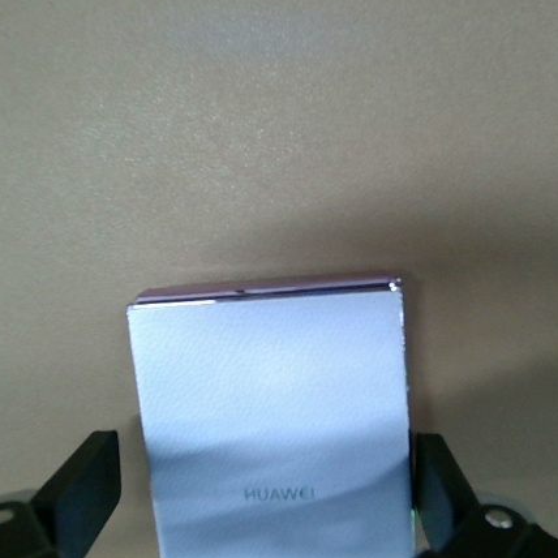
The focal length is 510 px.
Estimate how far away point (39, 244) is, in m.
0.155
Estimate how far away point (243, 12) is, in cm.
13.9
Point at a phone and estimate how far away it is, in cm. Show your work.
Location: (271, 381)
Endpoints: (144, 437), (407, 422)
Apparent size = sqrt((407 - 144)^2 + (437 - 422)^2) = 263 px
Physical size ≈ 7.3 cm
Distance = focal length * physical size / apparent size = 510 * 7.3 / 263 = 14.2 cm
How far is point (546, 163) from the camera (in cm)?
13.8
